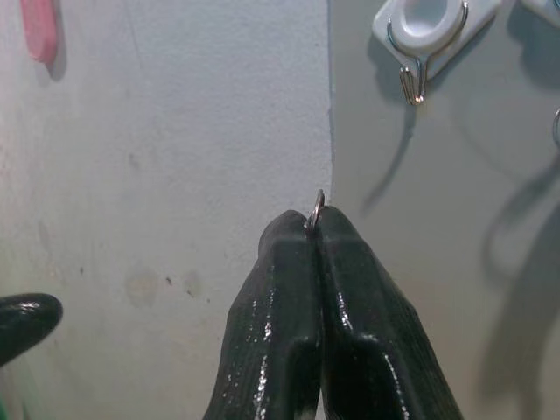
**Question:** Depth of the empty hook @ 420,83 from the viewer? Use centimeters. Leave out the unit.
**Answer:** 14.8

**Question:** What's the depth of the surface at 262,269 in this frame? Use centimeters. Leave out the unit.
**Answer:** 7.0

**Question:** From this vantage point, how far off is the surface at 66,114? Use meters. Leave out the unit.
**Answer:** 0.431

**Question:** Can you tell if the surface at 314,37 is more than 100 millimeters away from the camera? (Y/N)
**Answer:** Y

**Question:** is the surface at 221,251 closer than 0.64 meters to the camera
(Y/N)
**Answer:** Y

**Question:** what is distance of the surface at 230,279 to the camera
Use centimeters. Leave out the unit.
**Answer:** 26.4

